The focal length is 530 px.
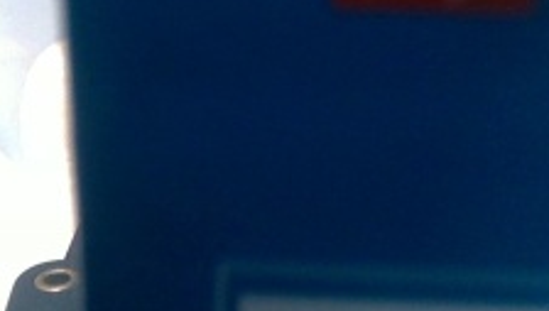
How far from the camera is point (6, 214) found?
12.42 inches

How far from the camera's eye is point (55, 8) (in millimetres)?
287

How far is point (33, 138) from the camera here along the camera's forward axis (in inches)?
13.78

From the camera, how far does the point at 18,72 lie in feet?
1.04

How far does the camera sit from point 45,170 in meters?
0.36

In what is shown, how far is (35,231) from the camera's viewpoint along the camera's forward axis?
0.32 meters
